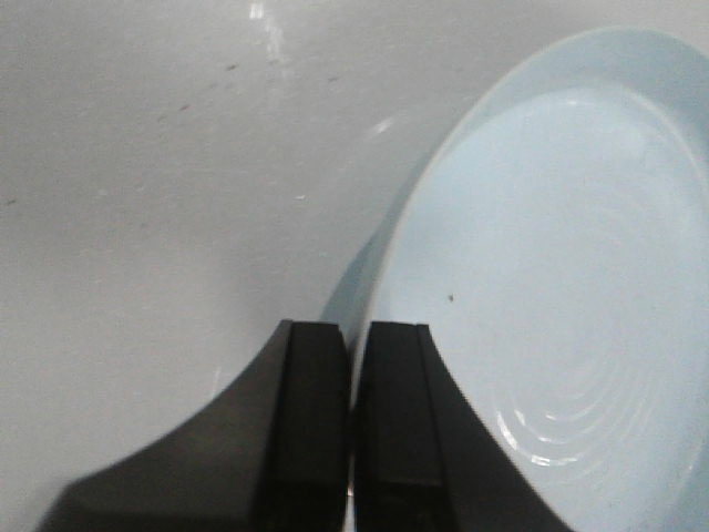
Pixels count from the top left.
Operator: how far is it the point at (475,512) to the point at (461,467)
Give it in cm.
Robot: 0.8
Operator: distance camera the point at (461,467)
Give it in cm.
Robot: 7.4
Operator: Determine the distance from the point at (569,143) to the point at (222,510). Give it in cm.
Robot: 14.0
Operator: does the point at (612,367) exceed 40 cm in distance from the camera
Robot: Nope
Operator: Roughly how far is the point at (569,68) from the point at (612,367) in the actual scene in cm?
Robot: 9.6
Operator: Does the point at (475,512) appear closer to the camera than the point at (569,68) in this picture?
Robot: Yep
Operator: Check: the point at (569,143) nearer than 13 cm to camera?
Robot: Nope
